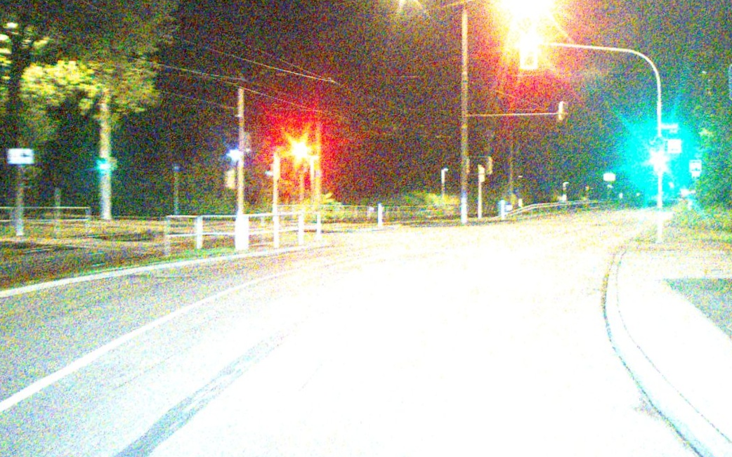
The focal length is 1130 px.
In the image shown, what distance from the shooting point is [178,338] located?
12117 mm

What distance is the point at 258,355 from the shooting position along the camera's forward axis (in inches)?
424

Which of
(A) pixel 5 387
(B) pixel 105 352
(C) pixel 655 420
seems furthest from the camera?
(B) pixel 105 352

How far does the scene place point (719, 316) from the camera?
13386 millimetres

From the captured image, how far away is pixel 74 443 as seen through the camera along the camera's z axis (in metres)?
7.11

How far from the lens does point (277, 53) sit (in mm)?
73879

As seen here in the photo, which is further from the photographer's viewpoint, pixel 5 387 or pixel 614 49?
pixel 614 49

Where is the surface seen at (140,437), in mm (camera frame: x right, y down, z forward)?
(-1413, 1249, 7218)

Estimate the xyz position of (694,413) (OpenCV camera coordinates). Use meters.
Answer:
(2.24, 1.20, 7.70)

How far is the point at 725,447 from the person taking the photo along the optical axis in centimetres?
665

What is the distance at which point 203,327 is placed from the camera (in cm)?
1305

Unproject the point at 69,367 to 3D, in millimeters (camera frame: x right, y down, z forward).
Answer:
(-2593, 1159, 10096)

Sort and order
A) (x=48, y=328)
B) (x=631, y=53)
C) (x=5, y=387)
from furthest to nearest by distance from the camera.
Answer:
(x=631, y=53)
(x=48, y=328)
(x=5, y=387)

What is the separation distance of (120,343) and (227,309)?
333 cm

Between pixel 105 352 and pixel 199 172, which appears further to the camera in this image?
pixel 199 172

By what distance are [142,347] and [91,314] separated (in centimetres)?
363

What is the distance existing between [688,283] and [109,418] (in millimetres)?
12400

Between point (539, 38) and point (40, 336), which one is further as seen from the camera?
point (539, 38)

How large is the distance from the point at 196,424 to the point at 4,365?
10.6ft

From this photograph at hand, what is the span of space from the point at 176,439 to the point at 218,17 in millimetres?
64979

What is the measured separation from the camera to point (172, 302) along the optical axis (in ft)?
53.6

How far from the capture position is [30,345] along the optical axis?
11500 millimetres

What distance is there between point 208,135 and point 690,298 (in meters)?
56.7
